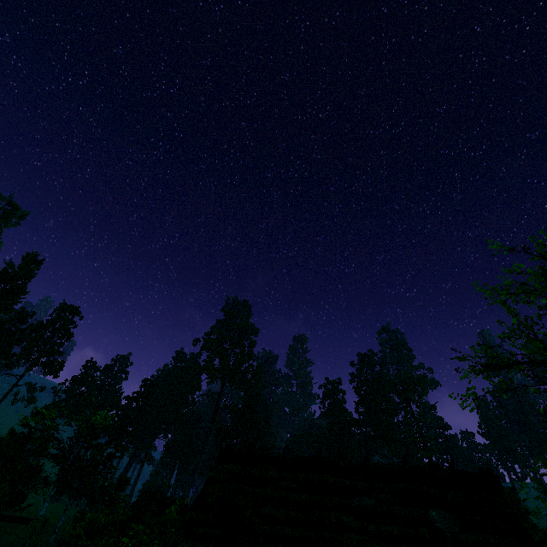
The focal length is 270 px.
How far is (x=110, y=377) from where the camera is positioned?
6588cm

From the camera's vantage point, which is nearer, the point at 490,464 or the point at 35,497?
the point at 35,497

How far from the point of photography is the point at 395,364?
7788 centimetres

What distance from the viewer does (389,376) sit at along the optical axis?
7431cm

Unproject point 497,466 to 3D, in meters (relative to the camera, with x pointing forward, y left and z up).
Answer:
(70.06, -57.47, -49.37)

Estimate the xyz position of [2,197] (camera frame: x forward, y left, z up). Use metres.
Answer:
(53.91, 53.49, 14.91)

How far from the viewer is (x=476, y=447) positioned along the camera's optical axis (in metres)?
76.4

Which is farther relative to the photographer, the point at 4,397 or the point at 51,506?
the point at 4,397

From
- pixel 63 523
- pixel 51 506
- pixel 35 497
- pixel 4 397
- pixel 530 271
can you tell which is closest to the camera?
pixel 530 271

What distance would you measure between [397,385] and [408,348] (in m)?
15.6

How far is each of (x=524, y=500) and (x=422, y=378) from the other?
140ft

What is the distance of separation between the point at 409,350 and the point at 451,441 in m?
28.0

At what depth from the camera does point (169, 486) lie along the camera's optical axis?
6256 cm

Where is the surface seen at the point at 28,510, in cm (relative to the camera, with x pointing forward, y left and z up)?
(3891, 3483, -3374)

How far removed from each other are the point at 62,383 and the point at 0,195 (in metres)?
40.8

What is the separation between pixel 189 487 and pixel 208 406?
25675mm

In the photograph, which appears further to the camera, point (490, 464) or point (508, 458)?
point (490, 464)

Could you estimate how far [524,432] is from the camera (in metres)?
75.5

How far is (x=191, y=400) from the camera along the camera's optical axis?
7019 centimetres

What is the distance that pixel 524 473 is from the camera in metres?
72.2

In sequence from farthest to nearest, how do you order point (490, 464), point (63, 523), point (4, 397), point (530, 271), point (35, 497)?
point (490, 464)
point (35, 497)
point (4, 397)
point (63, 523)
point (530, 271)

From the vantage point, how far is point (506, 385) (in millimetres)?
10766

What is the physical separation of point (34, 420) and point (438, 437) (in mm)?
86629
